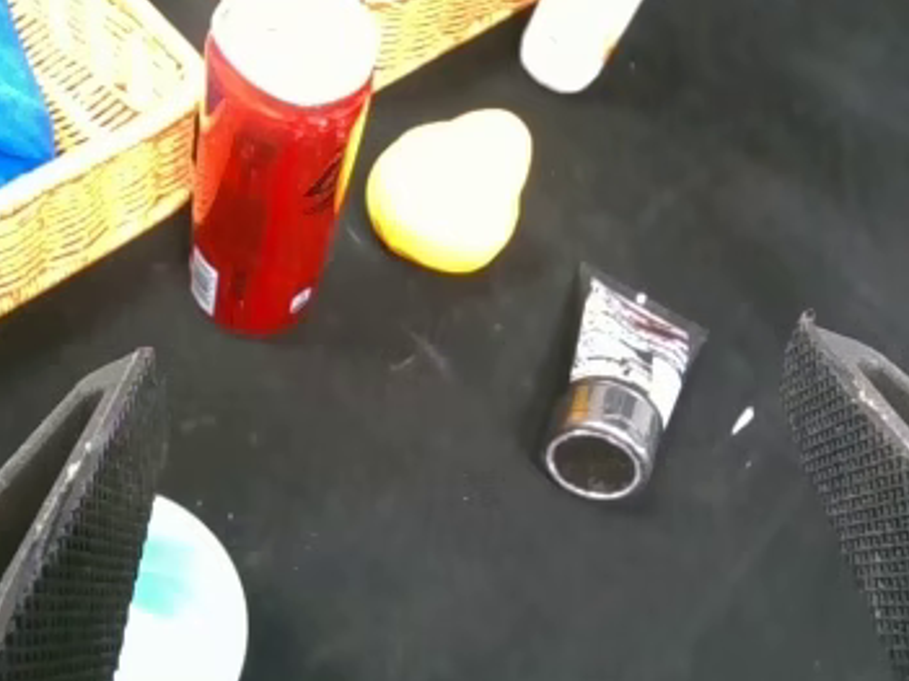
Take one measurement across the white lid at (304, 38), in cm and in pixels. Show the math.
True size ≈ 5.2 cm
Edges: (216, 38), (376, 38)
Size in the image = 376 − 216 = 160 px
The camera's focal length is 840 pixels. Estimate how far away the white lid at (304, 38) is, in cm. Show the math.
Depth = focal length × true size / size in the image = 840 × 5.2 / 160 = 27.3 cm
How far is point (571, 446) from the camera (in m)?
0.373
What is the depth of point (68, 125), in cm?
39.6
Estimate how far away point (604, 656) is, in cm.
34.9
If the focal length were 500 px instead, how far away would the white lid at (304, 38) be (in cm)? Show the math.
Depth = focal length × true size / size in the image = 500 × 5.2 / 160 = 16.2 cm
